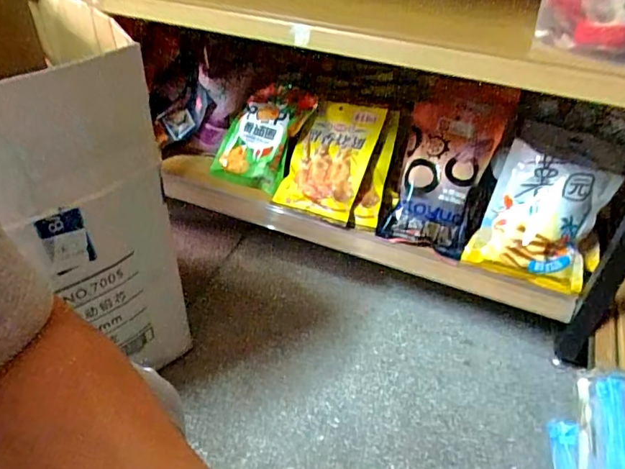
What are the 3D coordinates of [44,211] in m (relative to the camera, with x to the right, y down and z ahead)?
(-0.267, -0.023, 0.481)

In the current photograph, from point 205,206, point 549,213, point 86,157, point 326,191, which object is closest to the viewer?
point 86,157

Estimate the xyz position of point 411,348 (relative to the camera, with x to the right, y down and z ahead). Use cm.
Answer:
(16.2, 18.8, 82.9)

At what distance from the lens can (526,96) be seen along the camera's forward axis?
814 millimetres

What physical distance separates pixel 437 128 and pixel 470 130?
6.3 centimetres

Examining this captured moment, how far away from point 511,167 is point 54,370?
728mm

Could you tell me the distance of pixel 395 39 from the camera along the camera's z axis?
0.629 m

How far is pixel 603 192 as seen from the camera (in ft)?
2.552

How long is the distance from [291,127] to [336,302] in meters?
0.319

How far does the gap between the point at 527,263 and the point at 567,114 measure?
27.3 cm

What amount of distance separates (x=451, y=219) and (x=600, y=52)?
1.007ft

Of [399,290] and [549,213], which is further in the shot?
[399,290]

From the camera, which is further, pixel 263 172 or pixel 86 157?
pixel 263 172

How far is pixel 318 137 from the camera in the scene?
89.0 cm

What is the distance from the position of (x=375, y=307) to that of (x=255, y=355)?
231 mm

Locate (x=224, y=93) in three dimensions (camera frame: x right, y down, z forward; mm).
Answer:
(-161, -259, 903)

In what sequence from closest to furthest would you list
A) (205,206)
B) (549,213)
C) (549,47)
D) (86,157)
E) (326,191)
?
(86,157)
(549,47)
(549,213)
(326,191)
(205,206)

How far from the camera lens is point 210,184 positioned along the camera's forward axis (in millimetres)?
946

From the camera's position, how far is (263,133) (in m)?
0.902

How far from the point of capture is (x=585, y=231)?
773 millimetres

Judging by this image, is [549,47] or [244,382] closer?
[549,47]

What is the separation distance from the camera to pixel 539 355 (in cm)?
82.9

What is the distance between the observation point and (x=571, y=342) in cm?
83.0
